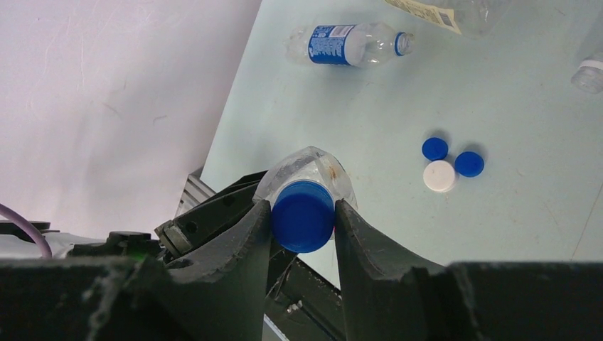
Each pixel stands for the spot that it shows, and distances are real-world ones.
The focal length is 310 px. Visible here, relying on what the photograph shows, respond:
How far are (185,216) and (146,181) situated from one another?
60.3cm

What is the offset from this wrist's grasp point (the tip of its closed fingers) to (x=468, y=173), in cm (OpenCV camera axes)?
(19.5, -1.5, 21.0)

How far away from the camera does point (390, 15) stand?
469 millimetres

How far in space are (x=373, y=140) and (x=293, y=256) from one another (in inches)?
11.03

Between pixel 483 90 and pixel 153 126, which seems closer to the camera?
pixel 483 90

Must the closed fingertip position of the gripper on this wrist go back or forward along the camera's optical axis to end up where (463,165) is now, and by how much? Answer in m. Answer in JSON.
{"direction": "forward", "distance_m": 0.215}

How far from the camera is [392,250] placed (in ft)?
0.282

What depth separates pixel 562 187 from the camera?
30.9 centimetres

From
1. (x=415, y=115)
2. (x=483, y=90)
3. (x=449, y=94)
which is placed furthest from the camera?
(x=415, y=115)

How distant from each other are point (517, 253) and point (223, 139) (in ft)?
1.947

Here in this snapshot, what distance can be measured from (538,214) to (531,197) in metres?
0.019

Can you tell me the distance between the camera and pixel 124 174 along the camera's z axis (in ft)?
2.226

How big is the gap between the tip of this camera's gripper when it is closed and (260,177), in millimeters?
121

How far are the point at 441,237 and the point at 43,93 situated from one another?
687 millimetres

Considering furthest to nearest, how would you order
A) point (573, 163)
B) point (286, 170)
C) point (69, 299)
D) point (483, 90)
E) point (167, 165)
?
point (167, 165) > point (483, 90) > point (573, 163) > point (286, 170) > point (69, 299)

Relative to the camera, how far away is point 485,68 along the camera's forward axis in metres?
0.372

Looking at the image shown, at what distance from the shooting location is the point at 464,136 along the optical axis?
0.376 meters

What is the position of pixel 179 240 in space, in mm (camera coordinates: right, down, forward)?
(-78, 44, 191)

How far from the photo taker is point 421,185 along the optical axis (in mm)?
402

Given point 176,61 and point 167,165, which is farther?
point 167,165

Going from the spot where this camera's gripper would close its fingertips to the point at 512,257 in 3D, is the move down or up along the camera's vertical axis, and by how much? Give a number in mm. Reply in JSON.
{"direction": "down", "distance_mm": 76}

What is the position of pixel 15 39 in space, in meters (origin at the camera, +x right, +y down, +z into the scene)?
(-0.465, -0.212, 0.490)

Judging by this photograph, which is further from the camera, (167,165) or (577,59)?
(167,165)

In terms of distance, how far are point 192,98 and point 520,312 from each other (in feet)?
2.529

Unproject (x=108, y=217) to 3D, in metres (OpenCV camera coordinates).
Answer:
(-0.444, 0.106, 0.688)

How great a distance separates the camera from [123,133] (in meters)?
0.647

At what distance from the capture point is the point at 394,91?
0.447m
